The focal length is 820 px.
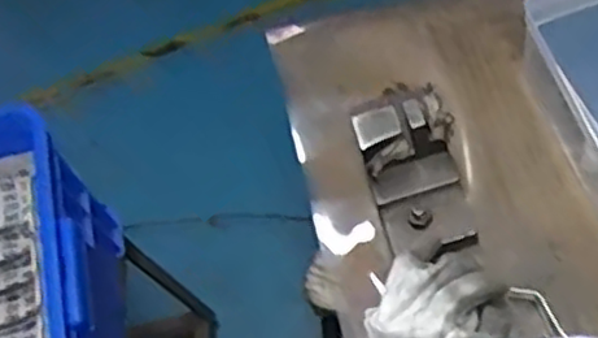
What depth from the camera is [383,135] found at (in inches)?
22.03

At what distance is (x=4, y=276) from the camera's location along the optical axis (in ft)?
2.84

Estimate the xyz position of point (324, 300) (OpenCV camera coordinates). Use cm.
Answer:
(3.2, 15.8, 98.5)

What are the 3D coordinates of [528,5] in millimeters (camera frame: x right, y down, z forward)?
(170, -121, 602)

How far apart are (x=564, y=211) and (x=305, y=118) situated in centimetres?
21.2

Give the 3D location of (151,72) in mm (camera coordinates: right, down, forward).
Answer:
(-280, -185, 1723)

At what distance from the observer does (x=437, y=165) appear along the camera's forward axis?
0.60 m

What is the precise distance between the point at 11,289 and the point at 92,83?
0.88 meters

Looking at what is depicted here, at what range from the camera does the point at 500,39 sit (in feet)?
2.24

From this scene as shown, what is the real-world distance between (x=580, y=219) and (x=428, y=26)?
212 millimetres

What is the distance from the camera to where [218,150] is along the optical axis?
5.812 ft

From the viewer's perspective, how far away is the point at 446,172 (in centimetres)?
59.2

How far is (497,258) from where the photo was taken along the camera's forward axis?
0.56m

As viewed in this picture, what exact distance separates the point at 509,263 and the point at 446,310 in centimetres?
8.4

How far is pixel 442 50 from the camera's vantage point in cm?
67.9

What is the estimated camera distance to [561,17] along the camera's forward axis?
0.60 m
